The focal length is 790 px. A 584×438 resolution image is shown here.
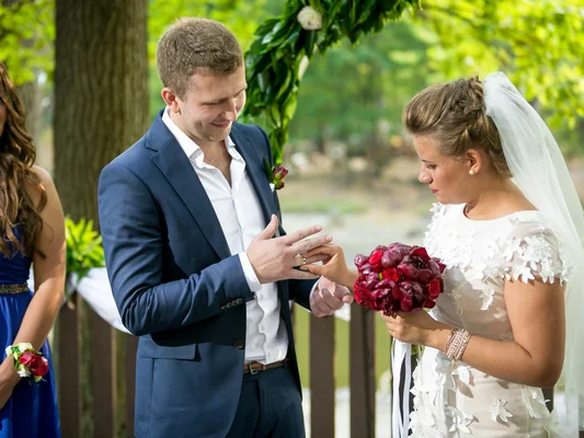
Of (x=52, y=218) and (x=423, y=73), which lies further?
(x=423, y=73)

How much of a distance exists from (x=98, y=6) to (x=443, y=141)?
133 inches

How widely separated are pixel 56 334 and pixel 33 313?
188 cm

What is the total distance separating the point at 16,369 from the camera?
2891 millimetres

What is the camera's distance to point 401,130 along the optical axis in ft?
87.1

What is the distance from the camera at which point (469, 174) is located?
241 centimetres

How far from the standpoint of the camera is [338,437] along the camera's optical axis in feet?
24.6

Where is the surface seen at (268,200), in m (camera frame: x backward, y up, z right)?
(-2.63, 0.06, -0.08)

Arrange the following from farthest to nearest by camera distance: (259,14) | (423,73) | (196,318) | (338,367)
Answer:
(423,73) → (259,14) → (338,367) → (196,318)

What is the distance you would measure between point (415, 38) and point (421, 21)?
16.0 metres

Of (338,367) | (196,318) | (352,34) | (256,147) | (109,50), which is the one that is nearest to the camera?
(196,318)

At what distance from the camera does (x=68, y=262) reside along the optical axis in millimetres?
4247

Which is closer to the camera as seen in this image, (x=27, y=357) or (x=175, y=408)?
(x=175, y=408)

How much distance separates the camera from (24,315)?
3046 millimetres

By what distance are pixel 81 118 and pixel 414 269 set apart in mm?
3466

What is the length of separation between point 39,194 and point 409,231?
21097 millimetres

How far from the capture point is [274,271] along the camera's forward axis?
91.2 inches

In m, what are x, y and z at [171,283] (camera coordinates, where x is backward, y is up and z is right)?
(-2.34, -0.19, -0.36)

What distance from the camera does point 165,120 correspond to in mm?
2580

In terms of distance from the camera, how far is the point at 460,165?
240cm

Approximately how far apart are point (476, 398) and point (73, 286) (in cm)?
250

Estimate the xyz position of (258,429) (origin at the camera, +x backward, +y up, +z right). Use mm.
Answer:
(-2515, -670, -108)

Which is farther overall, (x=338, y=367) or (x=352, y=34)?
(x=338, y=367)
